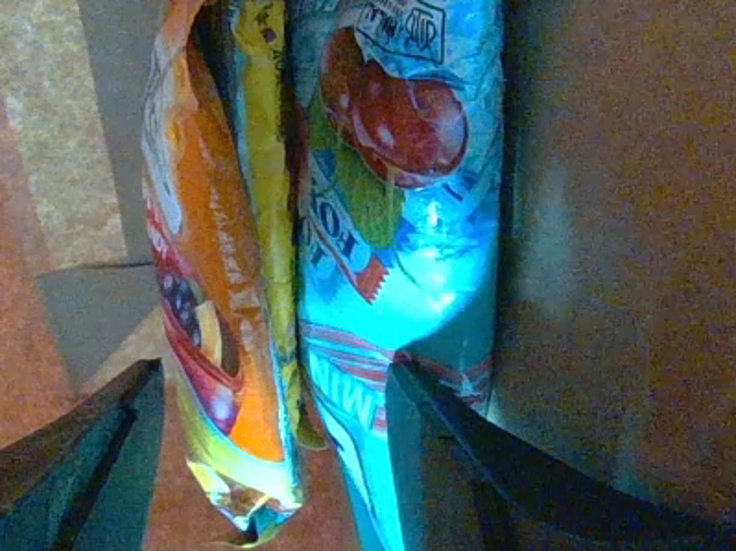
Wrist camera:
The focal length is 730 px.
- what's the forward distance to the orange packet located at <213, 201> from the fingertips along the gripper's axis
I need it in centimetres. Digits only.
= 2.1
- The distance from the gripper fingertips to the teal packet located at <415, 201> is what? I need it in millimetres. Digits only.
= 54
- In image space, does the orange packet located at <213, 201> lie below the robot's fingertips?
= no
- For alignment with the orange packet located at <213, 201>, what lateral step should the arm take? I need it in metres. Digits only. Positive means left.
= +0.012
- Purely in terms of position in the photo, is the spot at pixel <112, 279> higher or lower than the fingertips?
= higher
